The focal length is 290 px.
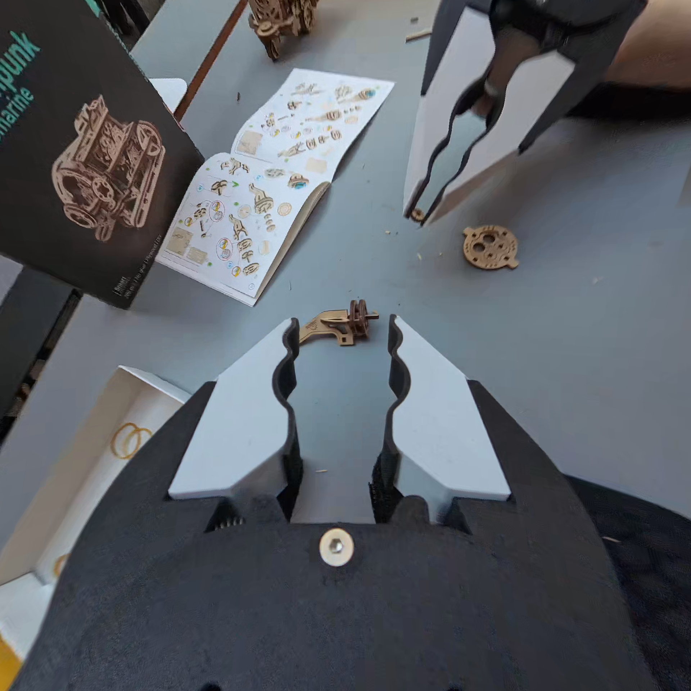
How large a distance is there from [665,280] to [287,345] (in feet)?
0.91

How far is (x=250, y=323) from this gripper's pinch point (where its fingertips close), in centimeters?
14.4

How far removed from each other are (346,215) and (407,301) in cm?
11.2

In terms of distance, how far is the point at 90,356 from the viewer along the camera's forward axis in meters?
0.29

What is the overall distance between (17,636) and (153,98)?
435 millimetres

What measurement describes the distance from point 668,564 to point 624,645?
17.7cm

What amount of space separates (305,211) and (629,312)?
0.28 meters

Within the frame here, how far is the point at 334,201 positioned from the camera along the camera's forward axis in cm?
29.3

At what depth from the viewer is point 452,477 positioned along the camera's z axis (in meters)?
0.07

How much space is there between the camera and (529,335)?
0.22m

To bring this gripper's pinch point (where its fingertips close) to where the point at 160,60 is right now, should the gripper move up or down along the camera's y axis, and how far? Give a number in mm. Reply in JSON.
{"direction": "up", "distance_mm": 419}

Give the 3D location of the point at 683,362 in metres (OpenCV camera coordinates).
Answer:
(0.223, 0.012, 0.191)

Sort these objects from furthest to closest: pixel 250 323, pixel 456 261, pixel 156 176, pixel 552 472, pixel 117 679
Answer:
pixel 156 176 > pixel 250 323 > pixel 456 261 > pixel 552 472 > pixel 117 679

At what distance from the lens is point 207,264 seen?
29.4cm

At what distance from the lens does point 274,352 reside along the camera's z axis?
10.7 centimetres

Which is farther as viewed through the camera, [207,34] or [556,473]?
[207,34]

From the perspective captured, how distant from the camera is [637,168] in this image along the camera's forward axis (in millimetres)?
242

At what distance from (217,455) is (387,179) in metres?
0.30

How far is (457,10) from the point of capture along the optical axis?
5.99 inches

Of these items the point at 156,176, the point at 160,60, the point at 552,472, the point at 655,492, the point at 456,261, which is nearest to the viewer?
the point at 552,472

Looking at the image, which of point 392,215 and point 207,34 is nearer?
point 392,215

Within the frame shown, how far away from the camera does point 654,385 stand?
0.19 metres

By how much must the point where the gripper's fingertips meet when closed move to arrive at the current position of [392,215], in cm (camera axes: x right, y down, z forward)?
(4.5, -10.8, 12.2)

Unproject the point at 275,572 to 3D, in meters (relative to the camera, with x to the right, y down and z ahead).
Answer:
(-0.011, 0.037, 0.047)

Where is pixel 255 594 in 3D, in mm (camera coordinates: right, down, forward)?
(-14, 39, 45)

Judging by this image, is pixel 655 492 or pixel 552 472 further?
pixel 655 492

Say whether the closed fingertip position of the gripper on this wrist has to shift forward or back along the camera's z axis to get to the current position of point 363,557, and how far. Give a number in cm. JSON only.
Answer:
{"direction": "back", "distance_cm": 10.4}
